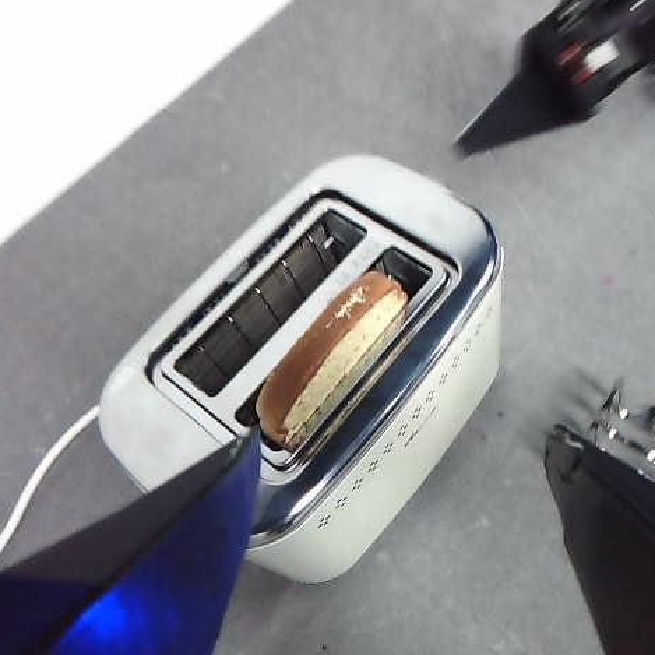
Query: By how much should the gripper move forward to bring its tips level with the toaster located at (409,405) in metres? Roughly is fine. Number only.
Result: 0.20
Query: Moving forward 0.3 m along where it's aimed, does the hand stay short of the bread located at (334,358)? Reply YES or NO.
Result: NO.
Query: Is the toaster located at (409,405) on the gripper's line, within 0.046 m? Reply YES or NO.
Result: NO.
Query: Before grasping the bread located at (334,358), does the gripper need to go left? Reply YES or NO.
Result: YES.
